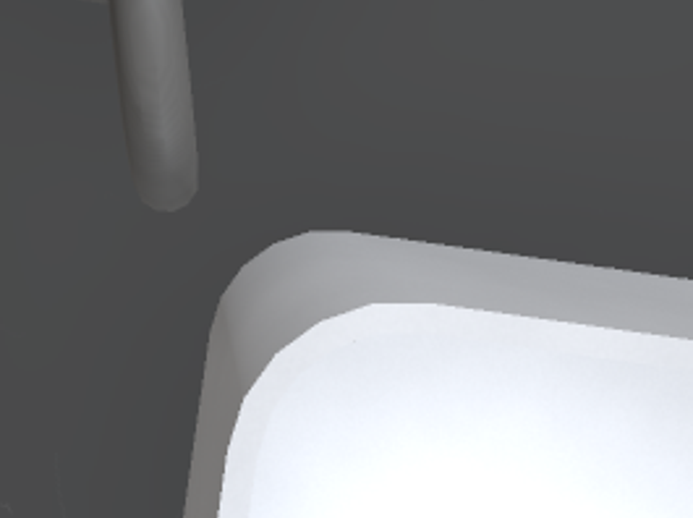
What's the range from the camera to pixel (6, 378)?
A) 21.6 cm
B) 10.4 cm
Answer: A) 21.6 cm
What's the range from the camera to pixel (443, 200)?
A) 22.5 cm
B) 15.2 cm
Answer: A) 22.5 cm
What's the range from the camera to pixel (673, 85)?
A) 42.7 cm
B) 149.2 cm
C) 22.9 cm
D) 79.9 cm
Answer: C) 22.9 cm
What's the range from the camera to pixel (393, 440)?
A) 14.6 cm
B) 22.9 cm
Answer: B) 22.9 cm
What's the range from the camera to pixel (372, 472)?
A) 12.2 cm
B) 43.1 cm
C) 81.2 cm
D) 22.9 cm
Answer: D) 22.9 cm
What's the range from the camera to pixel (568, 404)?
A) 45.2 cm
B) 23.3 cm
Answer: B) 23.3 cm
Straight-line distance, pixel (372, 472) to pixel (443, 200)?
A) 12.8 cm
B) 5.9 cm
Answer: B) 5.9 cm
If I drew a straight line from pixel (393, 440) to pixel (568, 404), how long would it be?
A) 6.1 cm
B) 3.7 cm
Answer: B) 3.7 cm
